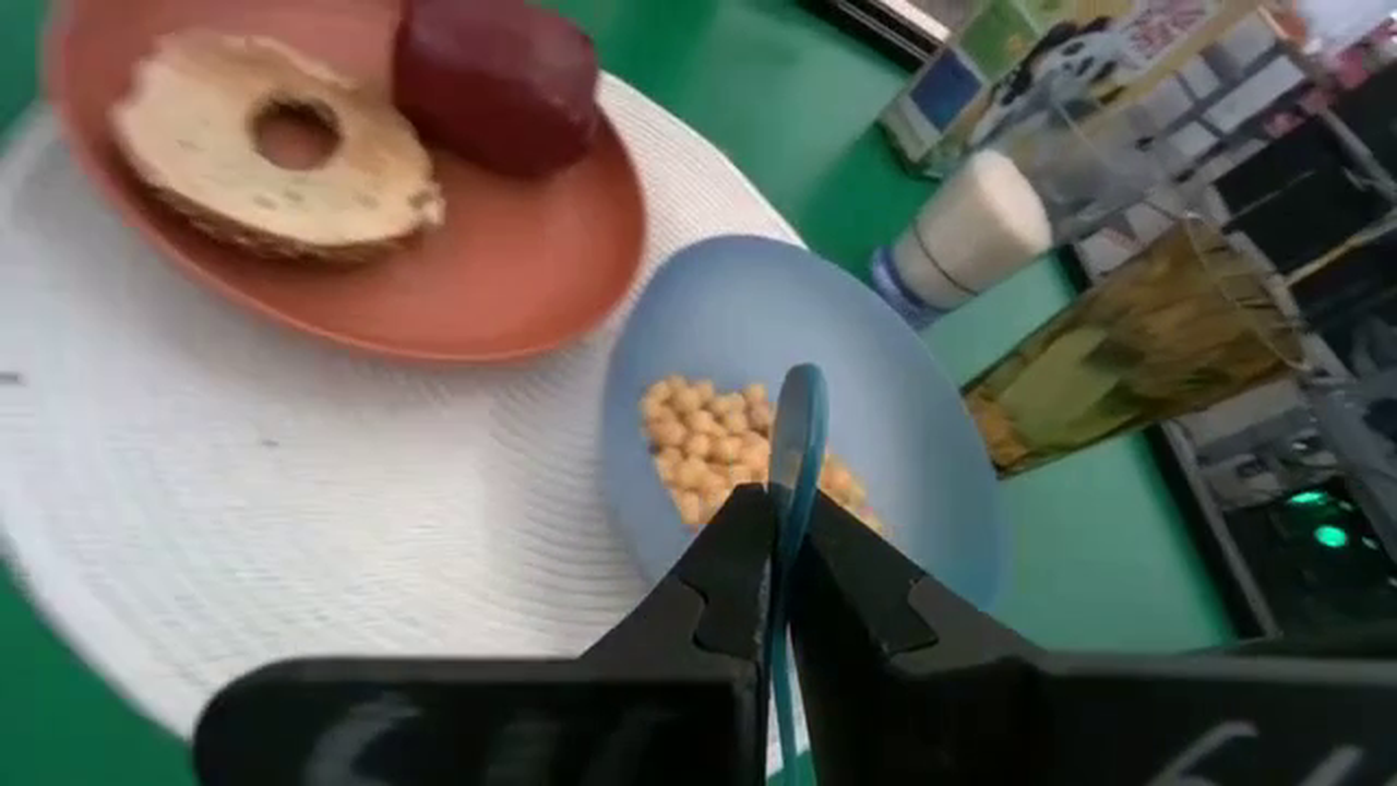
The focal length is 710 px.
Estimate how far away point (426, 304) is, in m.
0.264
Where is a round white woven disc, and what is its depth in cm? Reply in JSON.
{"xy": [284, 498], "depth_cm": 21.0}
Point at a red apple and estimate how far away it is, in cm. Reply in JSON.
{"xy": [496, 73], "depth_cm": 27.1}
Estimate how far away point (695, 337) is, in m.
0.304
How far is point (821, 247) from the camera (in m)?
0.455
